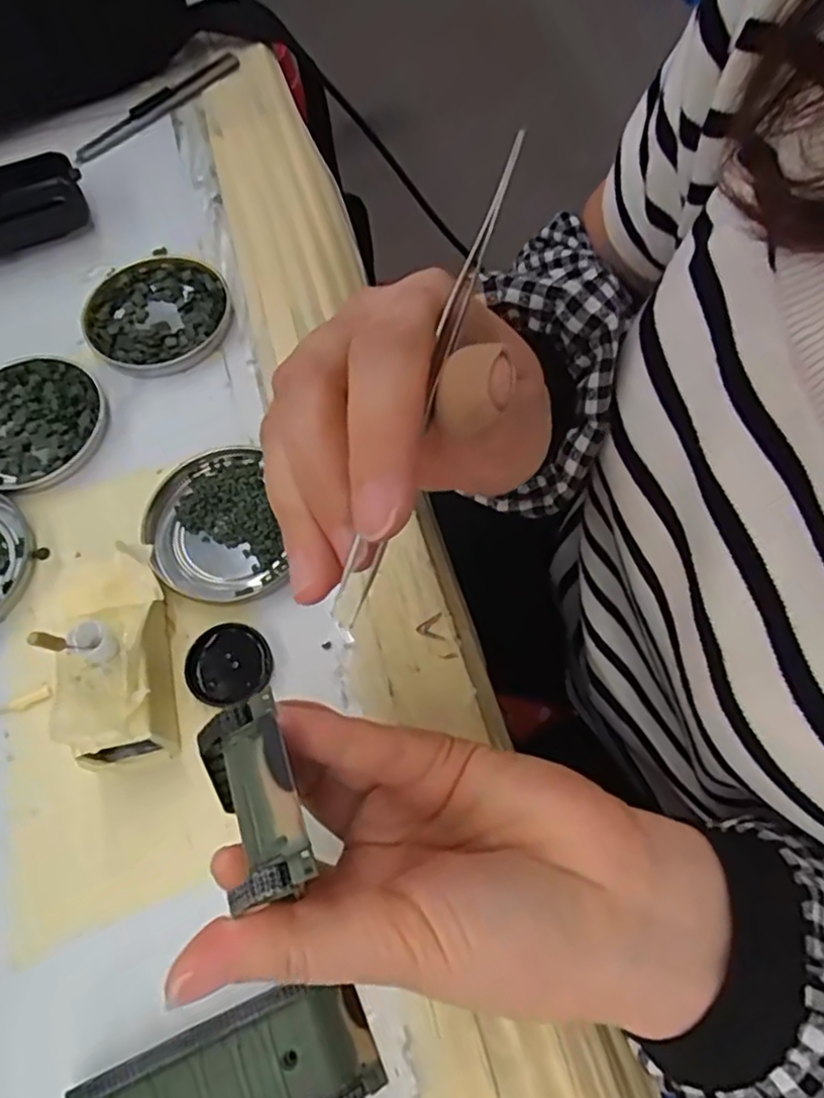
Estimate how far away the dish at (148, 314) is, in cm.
38.2
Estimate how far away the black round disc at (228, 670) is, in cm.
29.8
